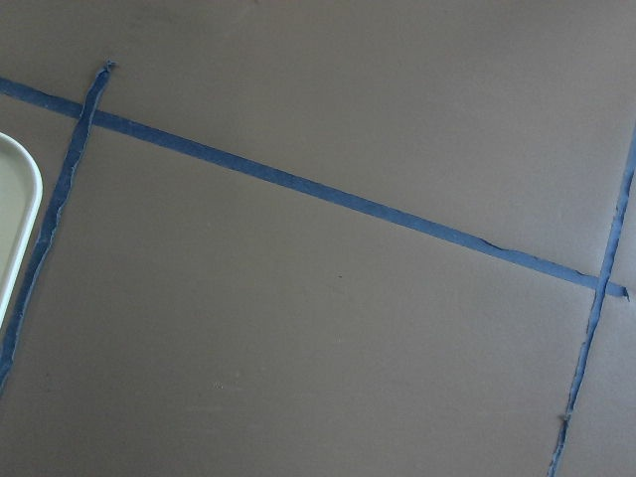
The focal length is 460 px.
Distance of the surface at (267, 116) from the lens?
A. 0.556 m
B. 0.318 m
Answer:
B. 0.318 m
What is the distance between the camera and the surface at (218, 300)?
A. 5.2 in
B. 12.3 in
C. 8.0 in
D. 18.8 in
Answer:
B. 12.3 in
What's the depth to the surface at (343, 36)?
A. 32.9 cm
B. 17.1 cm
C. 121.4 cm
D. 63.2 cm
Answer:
A. 32.9 cm
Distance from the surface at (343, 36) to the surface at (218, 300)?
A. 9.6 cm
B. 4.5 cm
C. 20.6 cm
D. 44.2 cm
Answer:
C. 20.6 cm
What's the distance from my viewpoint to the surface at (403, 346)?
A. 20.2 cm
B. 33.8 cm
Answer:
B. 33.8 cm
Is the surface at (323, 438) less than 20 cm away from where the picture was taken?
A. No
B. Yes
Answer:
A. No
